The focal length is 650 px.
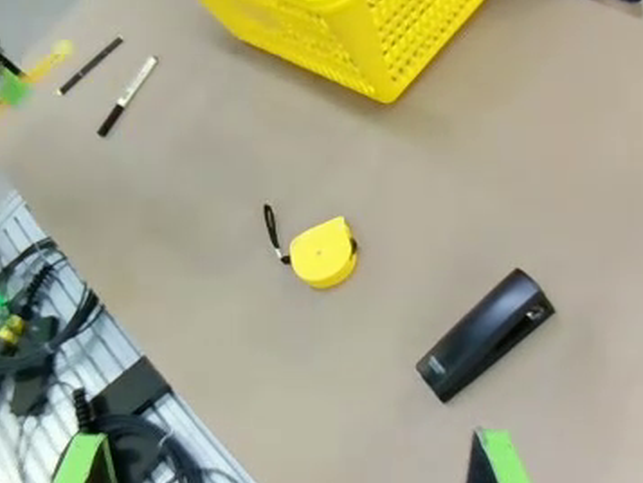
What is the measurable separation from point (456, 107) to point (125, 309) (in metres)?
0.41

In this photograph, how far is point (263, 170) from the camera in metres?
0.70

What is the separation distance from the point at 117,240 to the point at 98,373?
0.724 ft

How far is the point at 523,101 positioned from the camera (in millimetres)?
618

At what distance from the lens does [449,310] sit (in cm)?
54.8

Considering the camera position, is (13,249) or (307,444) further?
(13,249)

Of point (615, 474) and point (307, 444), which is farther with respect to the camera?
point (307, 444)

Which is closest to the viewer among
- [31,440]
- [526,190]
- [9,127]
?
[526,190]

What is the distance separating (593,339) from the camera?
0.49m

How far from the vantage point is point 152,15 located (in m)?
0.95

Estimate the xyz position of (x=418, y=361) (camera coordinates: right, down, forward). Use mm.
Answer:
(76, 93, 499)

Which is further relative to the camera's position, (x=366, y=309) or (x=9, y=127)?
(x=9, y=127)

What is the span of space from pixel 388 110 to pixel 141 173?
0.31 metres

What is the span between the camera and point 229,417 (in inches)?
22.67

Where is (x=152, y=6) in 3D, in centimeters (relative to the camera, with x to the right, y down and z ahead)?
(-26.5, -37.3, 96.5)

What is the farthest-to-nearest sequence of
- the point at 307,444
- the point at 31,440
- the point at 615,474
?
the point at 31,440, the point at 307,444, the point at 615,474

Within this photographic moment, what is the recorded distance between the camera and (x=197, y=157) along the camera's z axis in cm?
75.3

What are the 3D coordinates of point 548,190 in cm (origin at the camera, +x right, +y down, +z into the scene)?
(20.5, -4.6, 56.4)

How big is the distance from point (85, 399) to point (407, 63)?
0.57 m

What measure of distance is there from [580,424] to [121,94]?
723mm

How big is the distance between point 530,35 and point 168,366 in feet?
1.67

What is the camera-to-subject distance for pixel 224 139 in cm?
75.1

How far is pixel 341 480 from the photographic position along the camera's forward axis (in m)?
0.51
